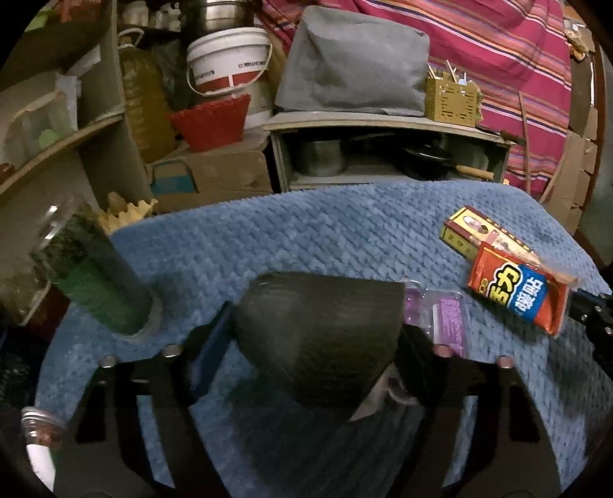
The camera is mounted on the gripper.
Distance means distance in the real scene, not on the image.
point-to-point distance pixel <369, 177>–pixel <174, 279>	65.1 centimeters
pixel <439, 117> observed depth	53.0 centimeters
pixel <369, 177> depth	70.9 centimeters
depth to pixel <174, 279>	20.2 centimeters
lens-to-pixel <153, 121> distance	54.5 centimeters
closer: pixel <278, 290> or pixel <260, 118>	Pixel <278, 290>
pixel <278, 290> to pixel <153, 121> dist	75.7 centimeters
